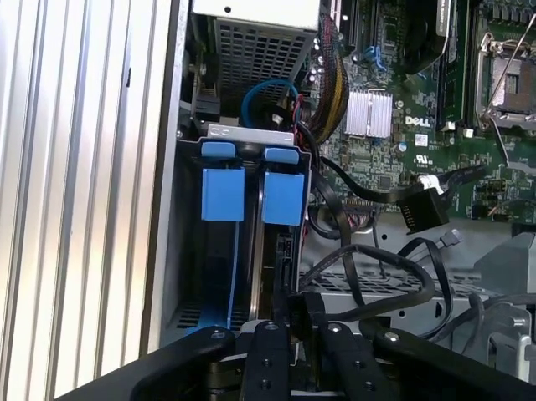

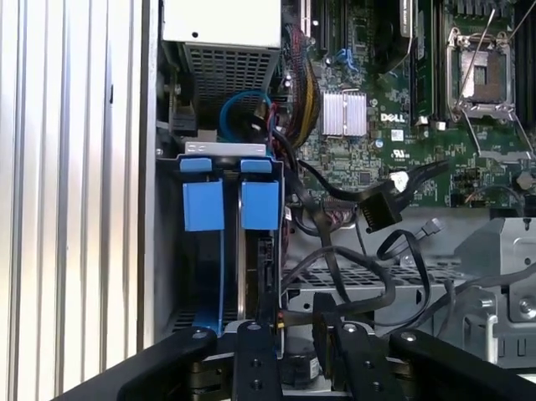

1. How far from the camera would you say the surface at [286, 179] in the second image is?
It's roughly 23.0 centimetres from the lens.
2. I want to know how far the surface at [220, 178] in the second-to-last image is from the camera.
Looks like 16.5 centimetres.
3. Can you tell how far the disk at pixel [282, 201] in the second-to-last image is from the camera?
Approximately 16.9 centimetres.
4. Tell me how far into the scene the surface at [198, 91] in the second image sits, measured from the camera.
It's roughly 23.5 centimetres from the lens.
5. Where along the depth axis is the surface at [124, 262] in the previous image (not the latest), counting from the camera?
About 30.9 centimetres.
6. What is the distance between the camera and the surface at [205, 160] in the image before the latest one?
Roughly 16.4 centimetres from the viewpoint.
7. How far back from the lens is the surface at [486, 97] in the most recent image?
About 34.9 centimetres from the camera.
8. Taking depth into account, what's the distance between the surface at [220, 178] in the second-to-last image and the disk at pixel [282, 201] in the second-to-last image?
Close to 3.3 centimetres.
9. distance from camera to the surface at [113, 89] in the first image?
31.1 centimetres, roughly.
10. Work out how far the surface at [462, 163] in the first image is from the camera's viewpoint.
Somewhere near 32.8 centimetres.
